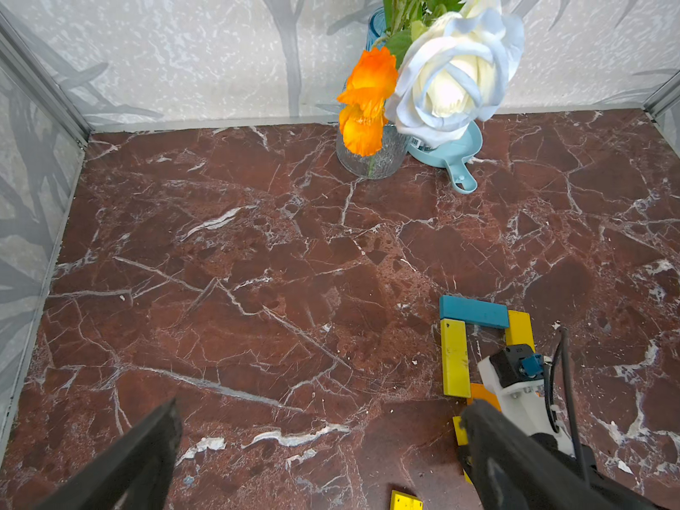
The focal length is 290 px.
nearer the camera, the blue block at (474, 310) or the spot at (363, 417): the spot at (363, 417)
the spot at (654, 241) distance from viewpoint: 0.513 m
straight-line distance the spot at (363, 417) to the spot at (204, 270): 0.281 m
the blue block at (474, 310)–the spot at (169, 87) distance: 0.590 m
camera range to the spot at (204, 270): 0.399 m
the spot at (169, 87) or the spot at (619, 394) nearer camera: the spot at (619, 394)
the spot at (415, 240) distance from lens: 0.460 m
camera-to-spot at (296, 210) distance: 0.457 m
